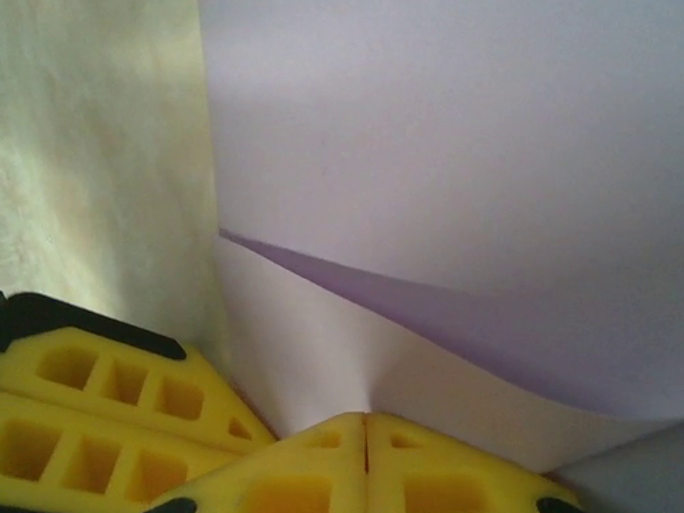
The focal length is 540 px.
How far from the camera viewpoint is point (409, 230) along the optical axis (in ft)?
0.259

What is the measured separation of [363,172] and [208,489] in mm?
49

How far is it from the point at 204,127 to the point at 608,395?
0.303ft

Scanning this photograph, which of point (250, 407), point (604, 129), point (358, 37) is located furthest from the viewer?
point (250, 407)

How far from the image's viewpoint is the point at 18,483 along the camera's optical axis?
0.296 ft

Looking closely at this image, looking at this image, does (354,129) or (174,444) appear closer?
(354,129)

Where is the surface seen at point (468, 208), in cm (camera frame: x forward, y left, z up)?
(7.0, -1.7, 0.6)

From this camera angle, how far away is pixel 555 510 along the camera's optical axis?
2.41 inches

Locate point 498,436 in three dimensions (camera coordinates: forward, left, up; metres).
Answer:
(0.076, -0.022, -0.025)

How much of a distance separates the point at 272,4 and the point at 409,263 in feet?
0.163

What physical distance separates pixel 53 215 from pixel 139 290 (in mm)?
79

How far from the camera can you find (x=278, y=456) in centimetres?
7.6

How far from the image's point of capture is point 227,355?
132mm

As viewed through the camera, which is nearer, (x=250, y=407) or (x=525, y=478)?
(x=525, y=478)

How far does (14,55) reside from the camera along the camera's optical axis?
209mm

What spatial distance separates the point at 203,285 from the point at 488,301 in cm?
8.2

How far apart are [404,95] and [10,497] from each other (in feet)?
0.289

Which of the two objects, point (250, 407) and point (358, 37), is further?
point (250, 407)

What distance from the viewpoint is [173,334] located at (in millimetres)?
155

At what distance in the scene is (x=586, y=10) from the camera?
5.3 centimetres

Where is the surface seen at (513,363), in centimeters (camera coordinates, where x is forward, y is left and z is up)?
(7.1, -2.3, -1.4)

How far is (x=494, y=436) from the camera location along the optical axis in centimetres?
7.6

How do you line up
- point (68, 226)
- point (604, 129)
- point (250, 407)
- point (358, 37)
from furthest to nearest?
point (68, 226) → point (250, 407) → point (358, 37) → point (604, 129)
